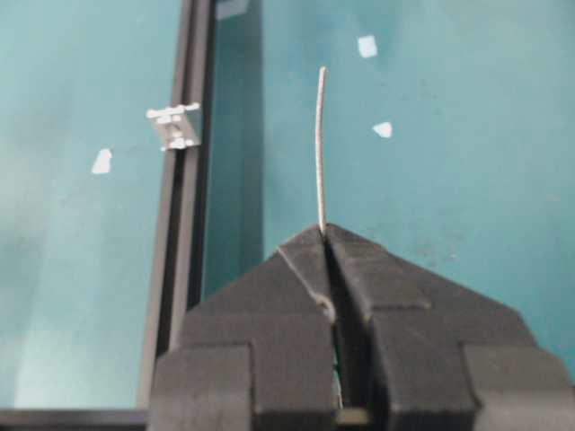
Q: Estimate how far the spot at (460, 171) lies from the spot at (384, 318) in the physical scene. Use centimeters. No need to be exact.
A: 25
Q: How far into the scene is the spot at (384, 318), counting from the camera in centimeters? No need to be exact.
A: 9
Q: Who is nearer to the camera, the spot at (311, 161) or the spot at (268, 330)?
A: spot at (268, 330)
